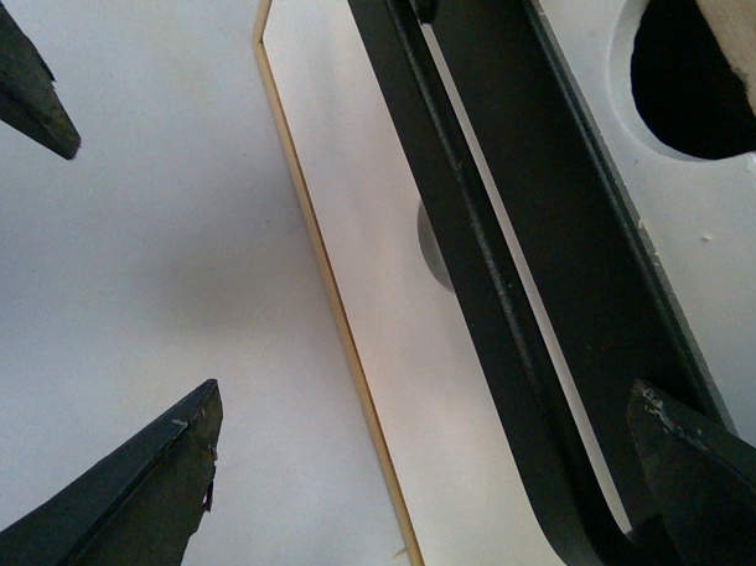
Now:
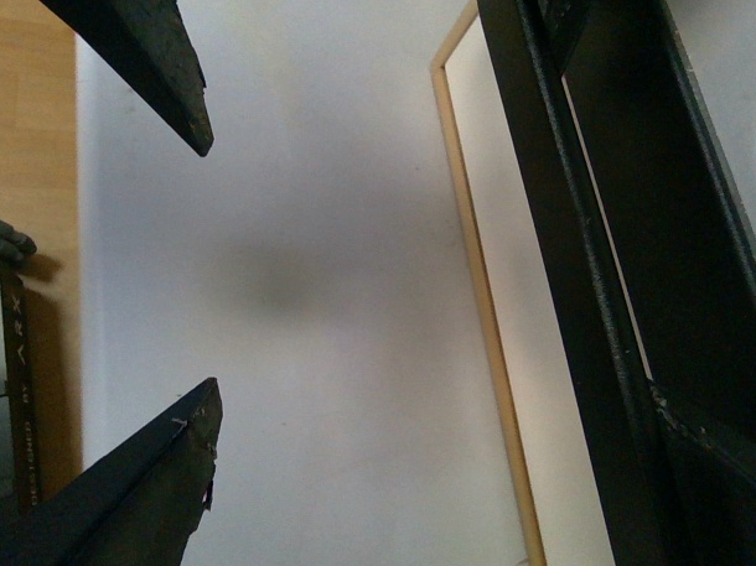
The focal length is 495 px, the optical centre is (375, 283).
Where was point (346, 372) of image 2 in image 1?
[177, 385]
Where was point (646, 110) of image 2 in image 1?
moved
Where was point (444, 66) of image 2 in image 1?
[262, 39]
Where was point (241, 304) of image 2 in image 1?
[36, 327]
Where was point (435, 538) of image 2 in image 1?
[301, 549]
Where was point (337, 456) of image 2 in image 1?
hidden
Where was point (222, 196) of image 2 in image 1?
[1, 206]
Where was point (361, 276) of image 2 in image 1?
[187, 277]
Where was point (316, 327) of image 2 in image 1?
[136, 341]
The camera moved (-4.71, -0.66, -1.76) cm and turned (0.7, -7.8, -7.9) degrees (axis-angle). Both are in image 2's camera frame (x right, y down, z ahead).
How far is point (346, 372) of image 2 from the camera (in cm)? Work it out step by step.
In image 1: (177, 385)
Lens distortion: small
Without the rotation = (177, 385) rotated by (-0.7, 7.8, 7.9) degrees = (239, 364)
Shift in x = 239 − 346 = -107 px
Pixels from centre = 239 − 375 = -136 px
Depth = (focal length × move right − pixels from centre × move ahead) / shift = (495 × (-4.71) − (-136) × (-1.76)) / (-107) = (-2331.45 − 239.36) / (-107) = -2570.81 / (-107) = 24.0 cm
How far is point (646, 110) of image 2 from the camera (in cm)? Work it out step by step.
In image 1: it moved, so can't triangulate
Depth by eye ≈ 10.4 cm
